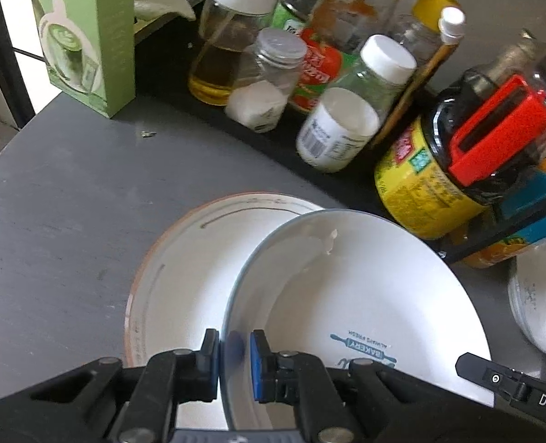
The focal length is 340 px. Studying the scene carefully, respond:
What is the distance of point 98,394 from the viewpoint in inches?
2.55

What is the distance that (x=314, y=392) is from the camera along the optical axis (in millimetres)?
75

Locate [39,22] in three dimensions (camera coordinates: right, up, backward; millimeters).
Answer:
(-190, 180, -202)

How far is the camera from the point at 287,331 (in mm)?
178

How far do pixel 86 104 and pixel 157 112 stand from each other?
0.071m

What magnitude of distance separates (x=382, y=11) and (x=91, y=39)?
217 mm

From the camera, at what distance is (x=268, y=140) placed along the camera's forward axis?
11.59 inches

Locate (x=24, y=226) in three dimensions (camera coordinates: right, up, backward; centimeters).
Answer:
(-19.5, 0.1, -21.7)

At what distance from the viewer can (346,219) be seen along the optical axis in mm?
203

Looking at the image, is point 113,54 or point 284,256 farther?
point 113,54

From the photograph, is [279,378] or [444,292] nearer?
[279,378]

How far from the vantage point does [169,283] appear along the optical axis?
217mm

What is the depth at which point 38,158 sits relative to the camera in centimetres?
24.2

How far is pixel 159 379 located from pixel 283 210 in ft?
0.638

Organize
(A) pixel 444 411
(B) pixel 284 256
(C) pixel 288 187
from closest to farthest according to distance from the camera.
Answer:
(A) pixel 444 411 → (B) pixel 284 256 → (C) pixel 288 187

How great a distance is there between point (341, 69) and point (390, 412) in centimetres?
26.5

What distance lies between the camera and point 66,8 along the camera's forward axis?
0.589 ft

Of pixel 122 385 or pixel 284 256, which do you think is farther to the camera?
pixel 284 256

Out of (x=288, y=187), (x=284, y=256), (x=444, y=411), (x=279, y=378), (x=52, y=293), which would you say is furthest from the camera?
(x=288, y=187)

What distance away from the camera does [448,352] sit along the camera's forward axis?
202 millimetres

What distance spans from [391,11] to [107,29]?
21.3 cm

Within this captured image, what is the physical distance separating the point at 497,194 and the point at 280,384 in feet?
0.795

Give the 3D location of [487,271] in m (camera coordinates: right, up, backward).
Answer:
(0.272, -0.054, -0.362)
